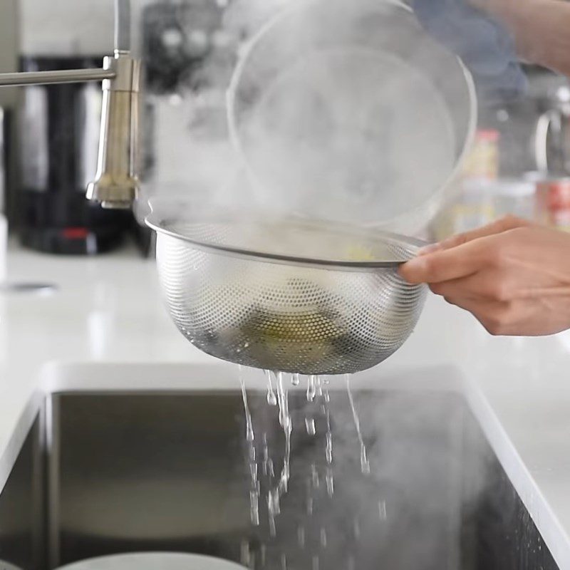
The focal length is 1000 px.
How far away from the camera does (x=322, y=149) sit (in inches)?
58.7

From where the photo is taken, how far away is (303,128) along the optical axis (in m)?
1.49

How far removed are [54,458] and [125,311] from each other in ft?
1.03

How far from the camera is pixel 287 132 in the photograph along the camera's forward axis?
58.5 inches

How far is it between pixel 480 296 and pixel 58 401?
0.60 metres

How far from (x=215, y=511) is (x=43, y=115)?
99cm

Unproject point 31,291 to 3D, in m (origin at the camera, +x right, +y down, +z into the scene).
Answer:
(-0.39, 0.01, 1.53)

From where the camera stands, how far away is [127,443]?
121 cm

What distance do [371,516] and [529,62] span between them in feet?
1.95

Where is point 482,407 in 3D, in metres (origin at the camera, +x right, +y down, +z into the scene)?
(0.22, 0.13, 1.09)

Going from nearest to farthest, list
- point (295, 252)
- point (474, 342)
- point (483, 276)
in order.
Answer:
point (483, 276) < point (295, 252) < point (474, 342)

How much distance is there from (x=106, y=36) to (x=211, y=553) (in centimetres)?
129

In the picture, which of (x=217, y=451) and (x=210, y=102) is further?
(x=210, y=102)

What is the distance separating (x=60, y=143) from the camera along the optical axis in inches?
74.2

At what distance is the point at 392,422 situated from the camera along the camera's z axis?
1.22 meters

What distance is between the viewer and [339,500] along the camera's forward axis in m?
1.18

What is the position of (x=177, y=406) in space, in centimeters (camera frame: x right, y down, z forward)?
(-13, 15, 121)

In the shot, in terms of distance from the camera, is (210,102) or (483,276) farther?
(210,102)

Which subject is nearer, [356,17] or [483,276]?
[483,276]

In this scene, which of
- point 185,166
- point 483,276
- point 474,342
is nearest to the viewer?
point 483,276

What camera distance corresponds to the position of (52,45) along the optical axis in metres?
2.08

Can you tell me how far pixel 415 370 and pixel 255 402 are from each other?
0.66ft

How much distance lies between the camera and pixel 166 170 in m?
1.80
